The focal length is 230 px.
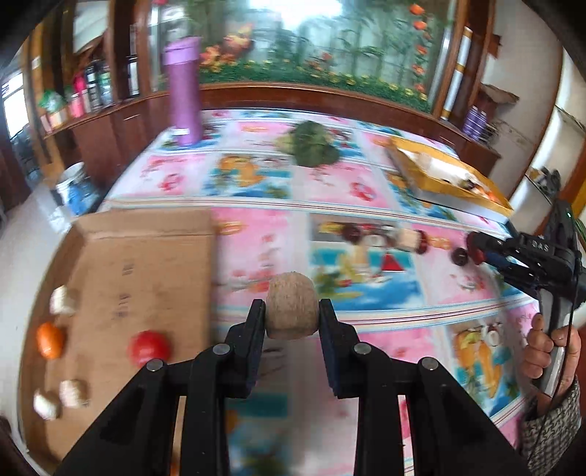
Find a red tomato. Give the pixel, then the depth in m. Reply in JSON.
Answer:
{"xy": [149, 348], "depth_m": 0.128}

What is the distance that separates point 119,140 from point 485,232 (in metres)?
1.694

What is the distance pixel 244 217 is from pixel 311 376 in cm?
18.8

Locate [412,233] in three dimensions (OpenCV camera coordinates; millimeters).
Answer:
(143, -16, 241)

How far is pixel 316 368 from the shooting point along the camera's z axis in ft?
0.531

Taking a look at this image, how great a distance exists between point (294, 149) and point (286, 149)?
1.14 inches

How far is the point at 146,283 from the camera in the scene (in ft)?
0.615

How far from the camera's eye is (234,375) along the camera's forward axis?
69mm

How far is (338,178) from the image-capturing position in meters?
0.339

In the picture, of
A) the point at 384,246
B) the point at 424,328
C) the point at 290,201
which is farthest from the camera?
the point at 290,201

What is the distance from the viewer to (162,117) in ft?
3.414

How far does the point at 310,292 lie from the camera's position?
0.113 meters

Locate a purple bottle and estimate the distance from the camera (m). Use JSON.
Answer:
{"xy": [184, 92], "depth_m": 0.303}

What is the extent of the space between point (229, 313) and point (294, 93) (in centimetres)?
120.8

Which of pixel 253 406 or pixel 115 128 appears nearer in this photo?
pixel 253 406

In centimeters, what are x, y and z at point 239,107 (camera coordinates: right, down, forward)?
(-29.3, -78.1, 106.3)

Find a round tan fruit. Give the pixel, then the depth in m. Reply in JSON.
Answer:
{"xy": [292, 306], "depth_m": 0.106}

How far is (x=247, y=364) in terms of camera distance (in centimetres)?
7.2

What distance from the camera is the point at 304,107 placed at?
1.077m

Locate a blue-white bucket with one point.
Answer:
(74,189)

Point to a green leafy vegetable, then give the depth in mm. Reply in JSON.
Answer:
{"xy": [311, 145], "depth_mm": 344}

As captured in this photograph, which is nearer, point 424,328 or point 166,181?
point 424,328

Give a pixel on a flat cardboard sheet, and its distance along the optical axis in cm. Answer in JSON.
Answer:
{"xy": [146, 278], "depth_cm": 19.1}
